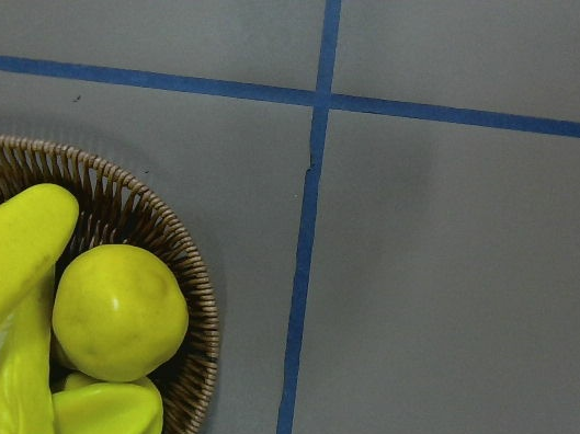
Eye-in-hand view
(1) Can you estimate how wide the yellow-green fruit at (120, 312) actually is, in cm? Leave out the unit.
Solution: 6.8
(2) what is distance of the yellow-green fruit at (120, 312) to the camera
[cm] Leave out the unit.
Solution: 25.5
